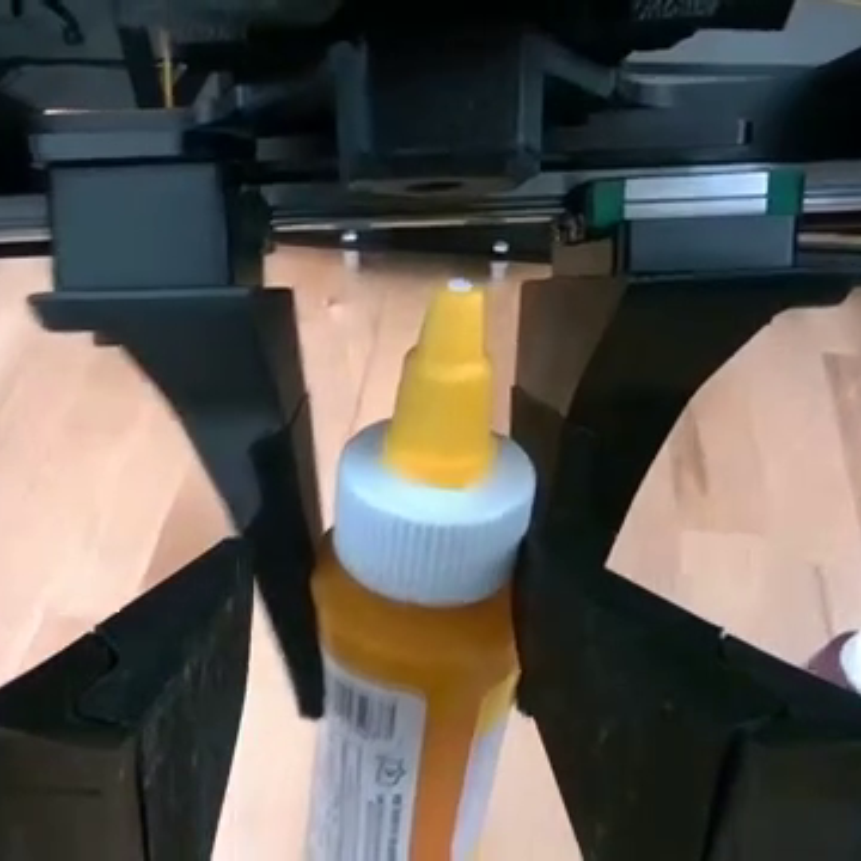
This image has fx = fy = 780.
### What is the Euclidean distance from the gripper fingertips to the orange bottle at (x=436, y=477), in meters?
Distance is 0.017 meters.

